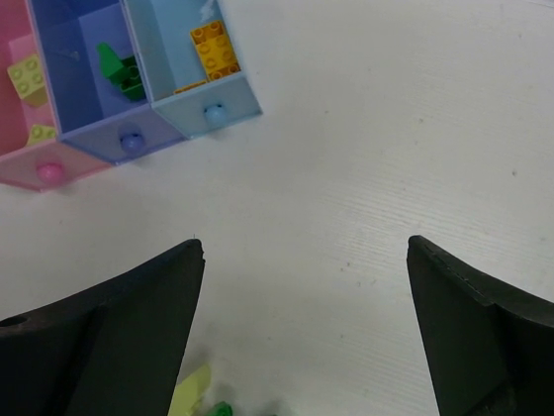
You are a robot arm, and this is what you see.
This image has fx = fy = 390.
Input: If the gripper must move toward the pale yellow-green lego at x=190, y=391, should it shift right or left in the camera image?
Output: left
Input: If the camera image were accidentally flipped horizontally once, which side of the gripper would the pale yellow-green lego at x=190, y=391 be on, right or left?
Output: right
